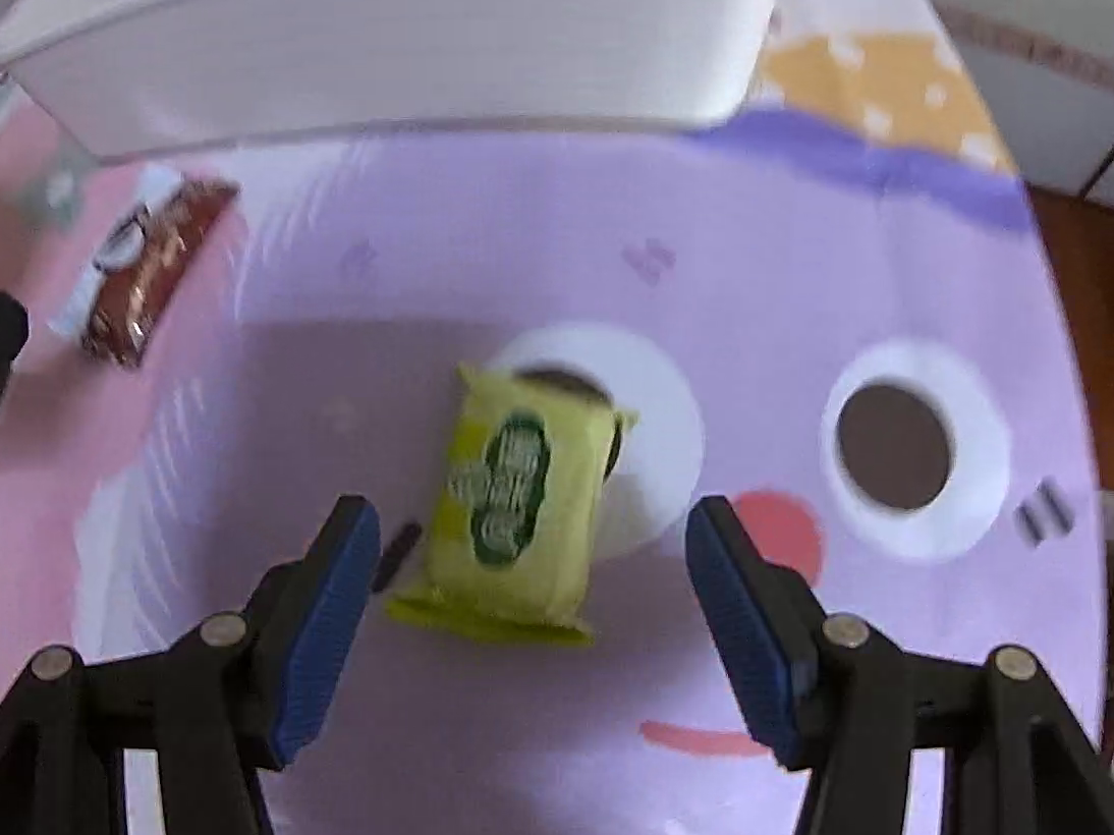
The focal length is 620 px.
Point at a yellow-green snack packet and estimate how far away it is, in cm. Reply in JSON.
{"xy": [515, 518], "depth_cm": 13.7}
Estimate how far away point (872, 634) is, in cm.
7.1
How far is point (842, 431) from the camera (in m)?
0.156
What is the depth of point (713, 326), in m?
0.174
